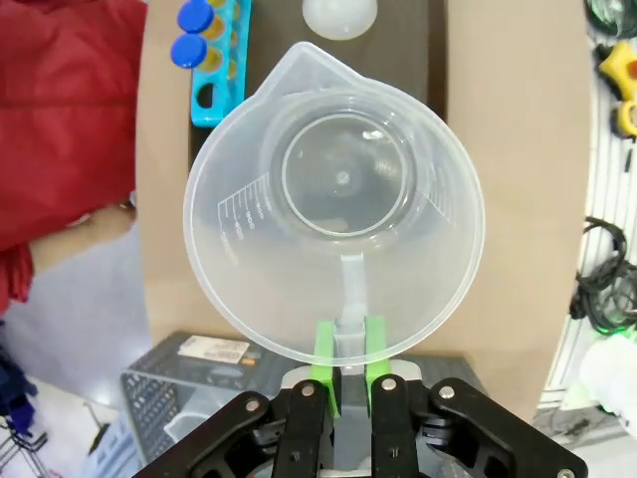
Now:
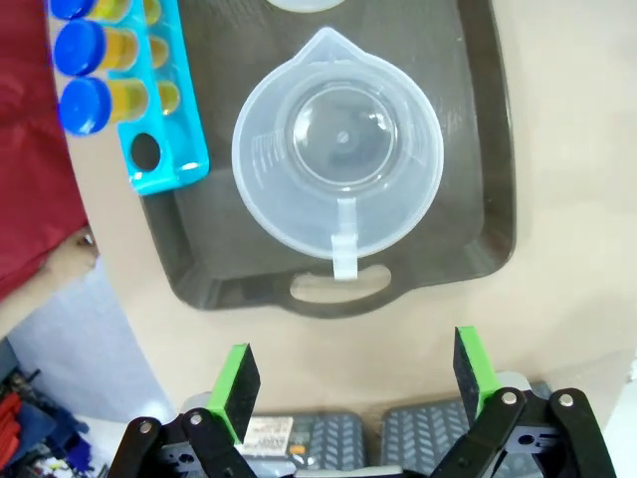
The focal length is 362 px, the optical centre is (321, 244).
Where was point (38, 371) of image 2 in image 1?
[2, 324]
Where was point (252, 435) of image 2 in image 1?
[213, 348]
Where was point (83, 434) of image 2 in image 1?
[30, 397]
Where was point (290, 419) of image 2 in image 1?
[246, 344]
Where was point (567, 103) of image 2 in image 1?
[500, 130]
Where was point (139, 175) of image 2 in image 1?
[198, 110]
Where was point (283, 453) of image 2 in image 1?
[236, 363]
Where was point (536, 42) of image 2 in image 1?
[483, 85]
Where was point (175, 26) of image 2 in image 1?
[245, 27]
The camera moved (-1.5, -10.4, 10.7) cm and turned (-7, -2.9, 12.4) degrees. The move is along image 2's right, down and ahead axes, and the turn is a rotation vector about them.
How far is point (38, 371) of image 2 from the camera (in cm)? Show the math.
Match in image 1: (2, 324)
Lens distortion: too large to triangulate
Estimated depth: about 183.1 cm
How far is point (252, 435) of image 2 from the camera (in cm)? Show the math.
Match in image 1: (213, 348)
Lens distortion: too large to triangulate
Estimated depth: about 35.1 cm
